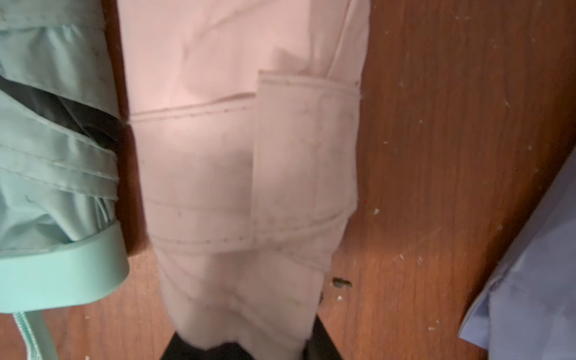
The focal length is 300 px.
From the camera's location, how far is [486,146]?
0.449 ft

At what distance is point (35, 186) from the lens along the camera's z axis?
0.310ft

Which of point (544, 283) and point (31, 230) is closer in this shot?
point (31, 230)

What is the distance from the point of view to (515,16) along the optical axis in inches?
5.03

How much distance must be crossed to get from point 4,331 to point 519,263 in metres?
0.233

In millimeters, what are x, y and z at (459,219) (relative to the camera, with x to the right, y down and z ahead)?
(74, 16, 143)

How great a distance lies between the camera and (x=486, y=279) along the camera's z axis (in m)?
0.150

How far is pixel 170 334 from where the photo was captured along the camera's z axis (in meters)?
0.144

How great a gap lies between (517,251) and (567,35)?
0.084 meters

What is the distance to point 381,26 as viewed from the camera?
123 mm

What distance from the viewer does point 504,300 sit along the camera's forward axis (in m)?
0.134

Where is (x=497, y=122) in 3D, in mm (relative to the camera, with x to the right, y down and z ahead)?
(87, -23, 135)

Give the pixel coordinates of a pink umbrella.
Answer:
[241, 128]

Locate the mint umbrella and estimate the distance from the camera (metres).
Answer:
[16,103], 0.084 metres

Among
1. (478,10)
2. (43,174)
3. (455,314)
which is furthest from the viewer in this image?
(455,314)

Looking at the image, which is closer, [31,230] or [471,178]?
[31,230]

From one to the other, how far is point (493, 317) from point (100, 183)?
6.39 inches

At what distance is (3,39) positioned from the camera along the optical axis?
79 mm

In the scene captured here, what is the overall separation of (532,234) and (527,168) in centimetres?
2.6
